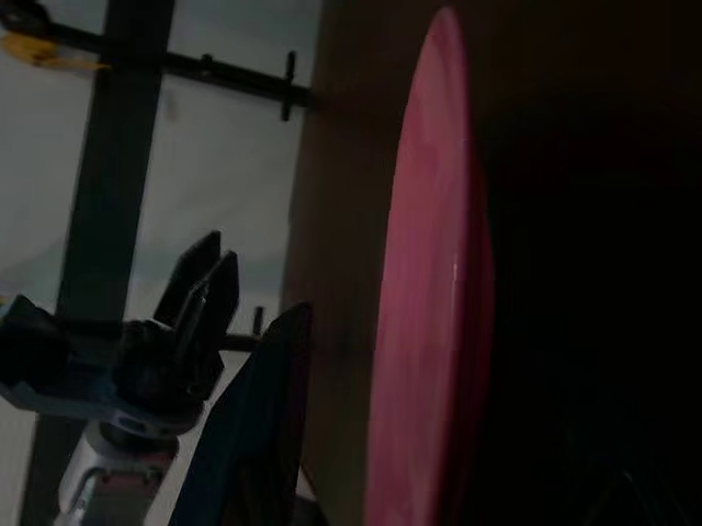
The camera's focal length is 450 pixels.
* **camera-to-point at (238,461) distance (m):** 0.064
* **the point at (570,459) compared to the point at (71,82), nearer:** point at (570,459)
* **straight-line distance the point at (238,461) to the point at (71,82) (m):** 0.878
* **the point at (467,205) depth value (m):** 0.066
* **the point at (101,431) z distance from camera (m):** 0.279
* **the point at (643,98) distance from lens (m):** 0.124
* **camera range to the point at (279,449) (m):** 0.068
